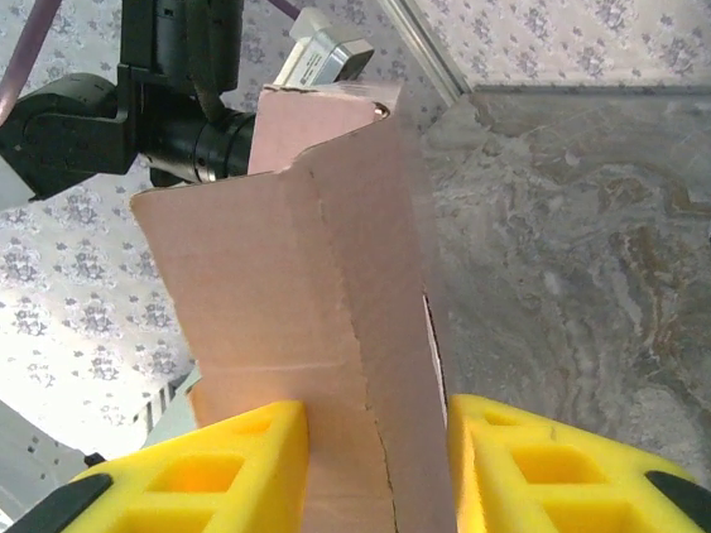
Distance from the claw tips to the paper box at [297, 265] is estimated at 0.039 m.
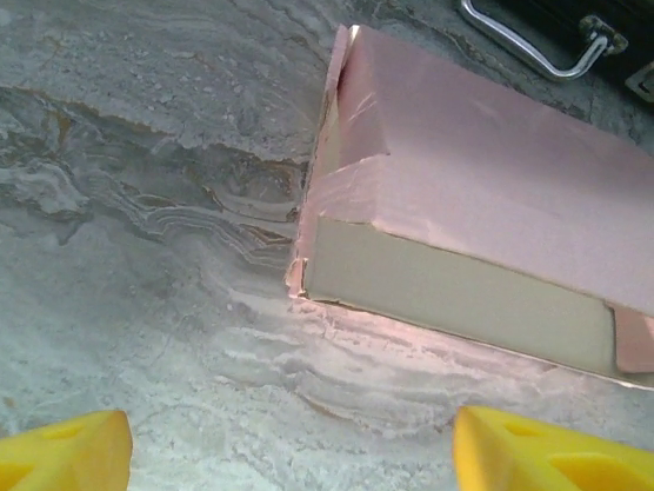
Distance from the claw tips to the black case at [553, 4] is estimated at 0.353 m.
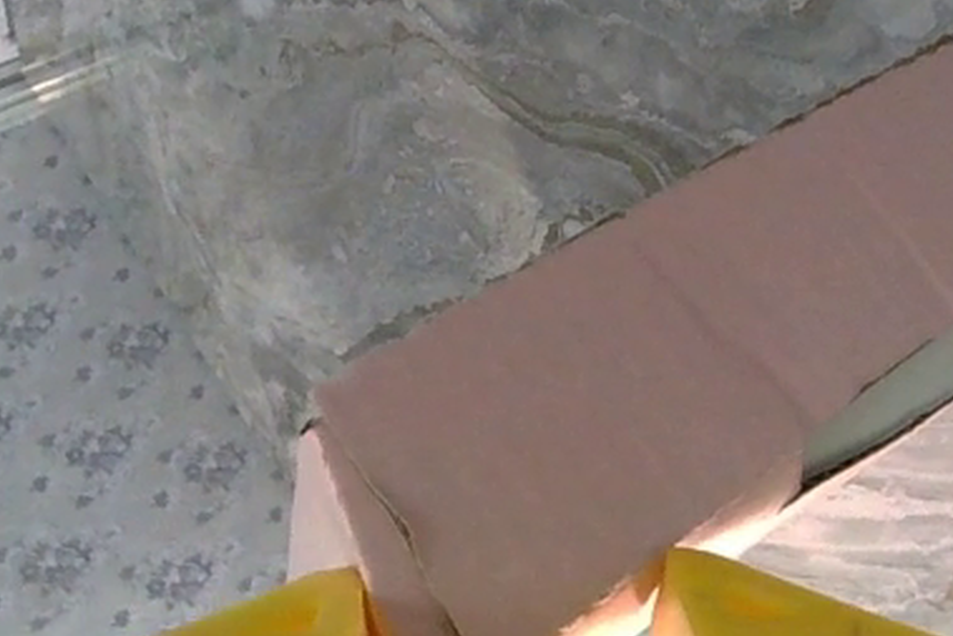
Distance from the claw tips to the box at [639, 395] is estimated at 0.024 m.
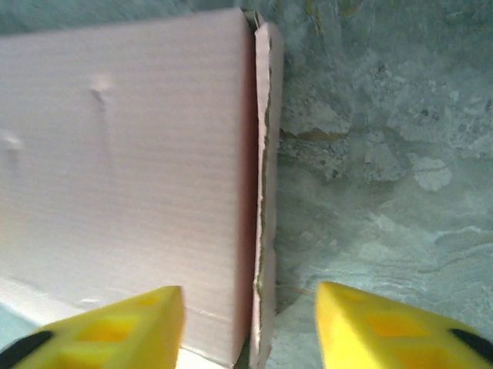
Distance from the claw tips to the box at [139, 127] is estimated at 0.074 m.
